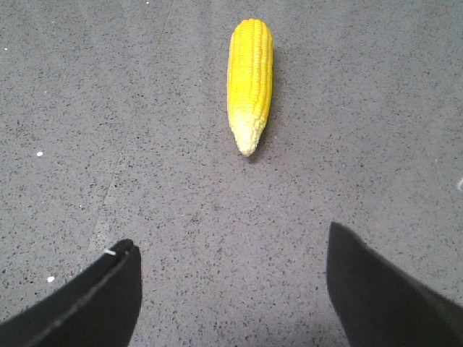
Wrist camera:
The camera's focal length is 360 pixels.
**i need the depth for the corn seen at (251,43)
Tell me briefly.**
It's about 38.4cm away.

**What's the actual width across the corn seen at (251,43)? Tell me briefly.**
Something like 4.5cm.

